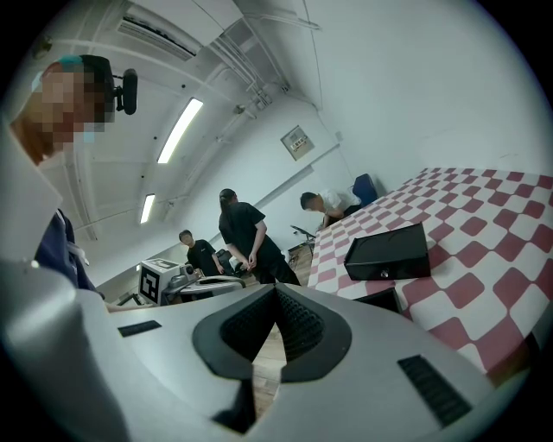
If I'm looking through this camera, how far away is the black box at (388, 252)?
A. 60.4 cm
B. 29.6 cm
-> B.
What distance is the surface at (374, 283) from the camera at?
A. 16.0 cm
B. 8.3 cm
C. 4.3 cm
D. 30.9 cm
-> D.
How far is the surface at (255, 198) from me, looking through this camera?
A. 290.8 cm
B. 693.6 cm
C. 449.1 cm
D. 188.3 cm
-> A.
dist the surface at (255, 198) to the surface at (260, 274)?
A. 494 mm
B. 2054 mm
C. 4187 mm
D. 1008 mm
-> B.
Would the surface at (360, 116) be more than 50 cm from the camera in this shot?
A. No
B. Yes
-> B.
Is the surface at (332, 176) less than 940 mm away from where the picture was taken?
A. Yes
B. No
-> B.
